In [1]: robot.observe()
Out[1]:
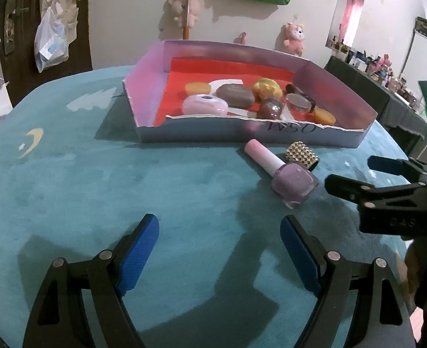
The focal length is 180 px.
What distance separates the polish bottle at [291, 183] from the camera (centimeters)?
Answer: 14.2
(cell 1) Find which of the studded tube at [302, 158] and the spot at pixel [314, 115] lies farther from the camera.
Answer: spot at pixel [314, 115]
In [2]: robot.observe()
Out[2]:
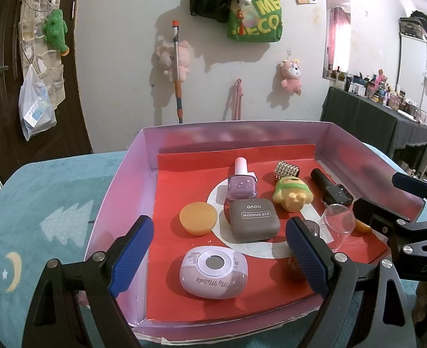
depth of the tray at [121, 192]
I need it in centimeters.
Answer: 15.1
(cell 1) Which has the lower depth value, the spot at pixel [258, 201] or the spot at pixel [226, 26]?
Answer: spot at pixel [258, 201]
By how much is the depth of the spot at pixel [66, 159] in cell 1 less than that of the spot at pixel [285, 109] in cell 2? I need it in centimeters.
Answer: 106.9
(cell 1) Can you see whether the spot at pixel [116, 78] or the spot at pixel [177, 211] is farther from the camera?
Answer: spot at pixel [116, 78]
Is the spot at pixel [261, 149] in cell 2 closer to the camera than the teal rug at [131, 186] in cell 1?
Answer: no
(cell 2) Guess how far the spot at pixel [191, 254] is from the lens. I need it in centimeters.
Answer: 13.4
